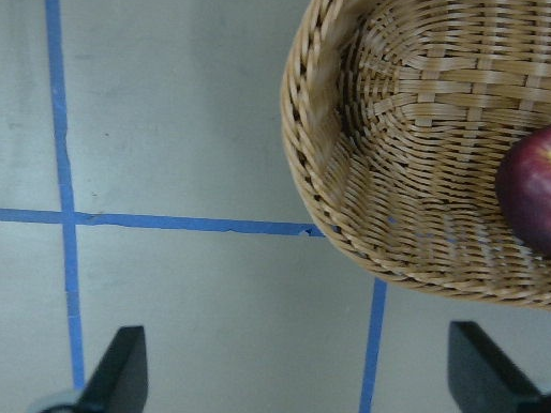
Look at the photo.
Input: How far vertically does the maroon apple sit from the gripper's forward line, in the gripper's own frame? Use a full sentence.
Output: Seen from the wrist camera, the maroon apple sits off the gripper axis vertically, at 31 millimetres up.
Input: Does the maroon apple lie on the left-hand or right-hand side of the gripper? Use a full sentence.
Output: In the photo, the maroon apple is found to the right of the gripper.
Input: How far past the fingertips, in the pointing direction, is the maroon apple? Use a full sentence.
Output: The gripper's remaining advance to be level with the maroon apple is 130 millimetres.
